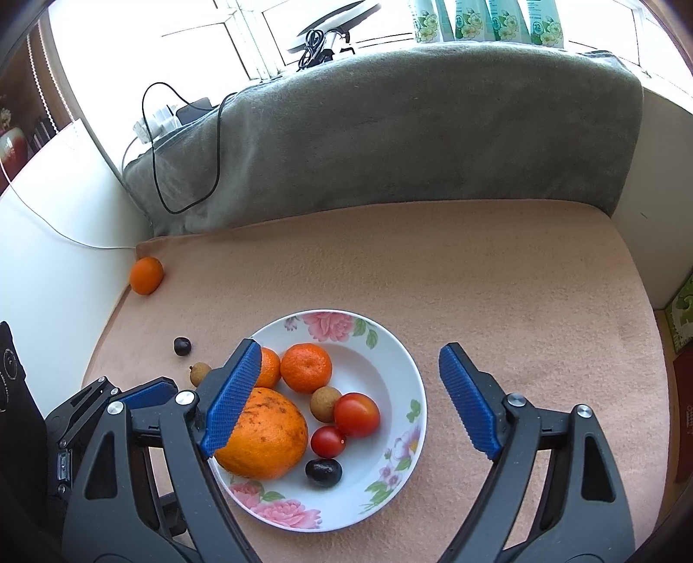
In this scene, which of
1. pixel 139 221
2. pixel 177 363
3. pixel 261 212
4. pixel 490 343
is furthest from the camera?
pixel 139 221

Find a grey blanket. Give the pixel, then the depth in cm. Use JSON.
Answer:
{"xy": [389, 138], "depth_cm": 24.3}

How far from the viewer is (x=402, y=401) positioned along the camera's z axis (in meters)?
0.163

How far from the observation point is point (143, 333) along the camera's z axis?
336mm

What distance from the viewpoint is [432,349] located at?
0.666 feet

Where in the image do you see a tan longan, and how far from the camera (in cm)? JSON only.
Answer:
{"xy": [324, 402], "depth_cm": 17.6}

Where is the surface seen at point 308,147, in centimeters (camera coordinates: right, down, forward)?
(-4.3, -13.6, 26.3)

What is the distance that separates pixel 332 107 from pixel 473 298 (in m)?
0.224

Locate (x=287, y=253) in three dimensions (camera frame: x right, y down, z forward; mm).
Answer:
(-76, -25, 333)

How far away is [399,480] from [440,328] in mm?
127

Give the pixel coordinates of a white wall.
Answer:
(56,259)

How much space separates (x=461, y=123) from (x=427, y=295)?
17.0 cm

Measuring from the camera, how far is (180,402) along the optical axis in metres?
0.065

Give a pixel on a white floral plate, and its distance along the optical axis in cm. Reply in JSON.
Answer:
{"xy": [389, 360], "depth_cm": 18.5}

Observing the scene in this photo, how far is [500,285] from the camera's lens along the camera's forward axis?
21.6cm

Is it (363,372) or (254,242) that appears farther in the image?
(254,242)

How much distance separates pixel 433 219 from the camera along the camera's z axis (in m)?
0.285

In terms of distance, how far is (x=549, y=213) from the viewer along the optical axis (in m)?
0.235

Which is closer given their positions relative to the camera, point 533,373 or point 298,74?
point 533,373

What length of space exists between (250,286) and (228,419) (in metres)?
0.261

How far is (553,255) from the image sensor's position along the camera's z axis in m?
0.210

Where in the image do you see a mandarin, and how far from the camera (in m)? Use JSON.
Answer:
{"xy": [147, 275], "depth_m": 0.383}

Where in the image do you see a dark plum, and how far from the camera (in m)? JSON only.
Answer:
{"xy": [322, 472], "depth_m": 0.142}
